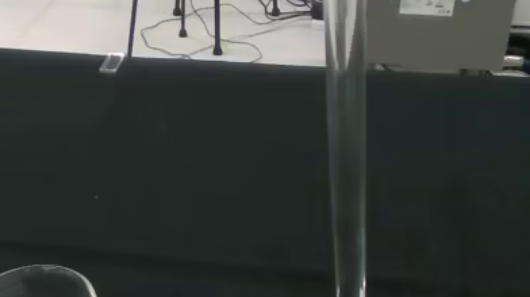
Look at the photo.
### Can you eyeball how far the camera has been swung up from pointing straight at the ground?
59°

